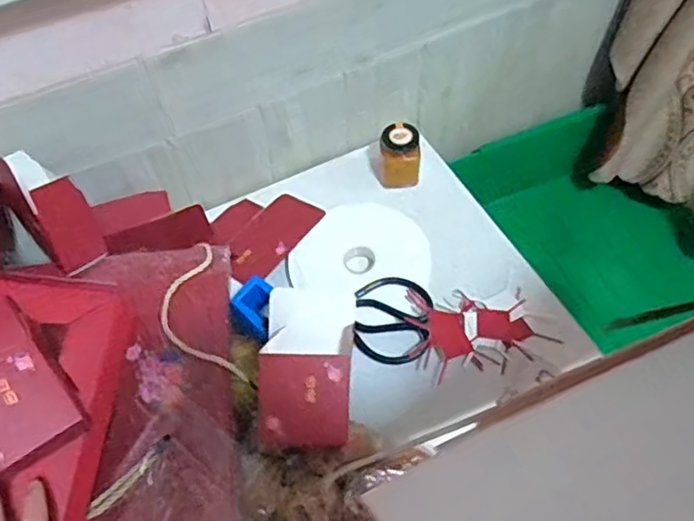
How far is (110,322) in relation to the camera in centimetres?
60.1

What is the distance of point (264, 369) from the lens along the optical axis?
56.9cm

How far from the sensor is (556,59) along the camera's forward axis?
966mm

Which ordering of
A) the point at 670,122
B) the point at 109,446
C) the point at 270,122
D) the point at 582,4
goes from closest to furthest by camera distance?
1. the point at 109,446
2. the point at 270,122
3. the point at 582,4
4. the point at 670,122

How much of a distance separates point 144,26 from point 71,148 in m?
0.172

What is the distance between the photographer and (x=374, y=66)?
0.797 metres

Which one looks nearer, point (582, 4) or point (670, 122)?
point (582, 4)

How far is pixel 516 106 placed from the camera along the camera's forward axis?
1013 millimetres

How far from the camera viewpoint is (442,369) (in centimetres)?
69.8

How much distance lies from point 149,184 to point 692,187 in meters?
0.849

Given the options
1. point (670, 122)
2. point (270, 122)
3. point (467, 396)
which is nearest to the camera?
point (467, 396)

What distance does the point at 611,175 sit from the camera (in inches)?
42.22

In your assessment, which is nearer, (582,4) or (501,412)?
(501,412)

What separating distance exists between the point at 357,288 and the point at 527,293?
0.677 ft

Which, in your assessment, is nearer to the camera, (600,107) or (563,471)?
(563,471)

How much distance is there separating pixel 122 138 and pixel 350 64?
28.8 centimetres

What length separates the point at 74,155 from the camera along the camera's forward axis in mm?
700

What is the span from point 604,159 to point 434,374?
59.6 cm

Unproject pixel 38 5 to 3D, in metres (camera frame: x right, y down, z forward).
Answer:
(-0.277, -0.229, 0.555)

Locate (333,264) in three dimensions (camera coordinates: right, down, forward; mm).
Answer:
(-17, 4, 761)

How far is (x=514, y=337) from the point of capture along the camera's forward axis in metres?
0.709

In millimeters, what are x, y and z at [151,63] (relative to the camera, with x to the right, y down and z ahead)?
(-203, -205, 645)

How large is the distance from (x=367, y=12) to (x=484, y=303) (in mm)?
370
